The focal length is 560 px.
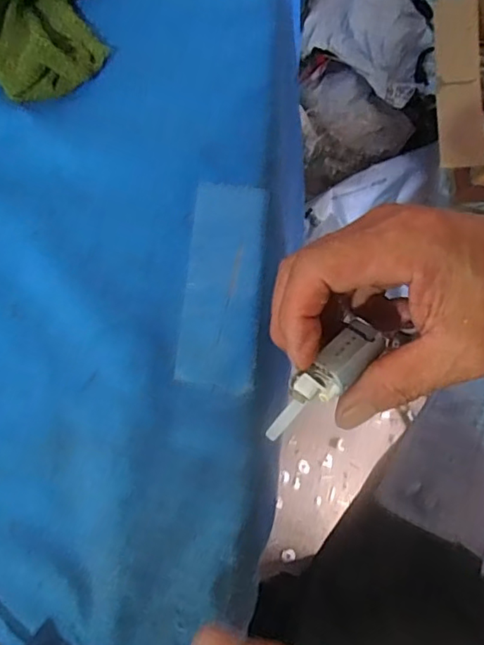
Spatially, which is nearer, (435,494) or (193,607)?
(193,607)

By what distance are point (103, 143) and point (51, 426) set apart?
0.160 metres

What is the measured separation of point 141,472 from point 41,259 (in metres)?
0.126

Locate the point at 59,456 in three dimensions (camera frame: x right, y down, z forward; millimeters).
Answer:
(-92, 67, 290)

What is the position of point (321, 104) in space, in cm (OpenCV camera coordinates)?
(13.0, -35.7, 89.0)

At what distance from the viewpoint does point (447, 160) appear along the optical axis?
0.790 meters

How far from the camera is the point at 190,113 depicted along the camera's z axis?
1.075ft

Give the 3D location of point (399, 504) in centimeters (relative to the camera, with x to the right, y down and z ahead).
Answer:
(9.4, 10.7, 34.0)

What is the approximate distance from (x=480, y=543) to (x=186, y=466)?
171 millimetres

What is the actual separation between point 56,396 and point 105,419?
0.096 ft

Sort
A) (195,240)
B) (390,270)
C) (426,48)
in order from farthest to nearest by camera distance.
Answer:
(426,48) > (195,240) > (390,270)

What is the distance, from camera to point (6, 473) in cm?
29.0

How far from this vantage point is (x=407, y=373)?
0.238 meters

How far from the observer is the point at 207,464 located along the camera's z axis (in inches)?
11.38

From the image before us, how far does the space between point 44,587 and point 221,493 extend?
3.70 inches

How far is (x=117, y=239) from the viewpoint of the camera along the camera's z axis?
31.0cm

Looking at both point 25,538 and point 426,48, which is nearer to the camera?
point 25,538

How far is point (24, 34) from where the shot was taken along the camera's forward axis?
31.8 cm

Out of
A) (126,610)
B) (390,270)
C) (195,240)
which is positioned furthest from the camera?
(195,240)

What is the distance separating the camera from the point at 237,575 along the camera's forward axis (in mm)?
280

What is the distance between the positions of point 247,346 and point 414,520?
5.72 inches

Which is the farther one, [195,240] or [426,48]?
[426,48]

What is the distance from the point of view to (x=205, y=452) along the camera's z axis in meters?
0.290
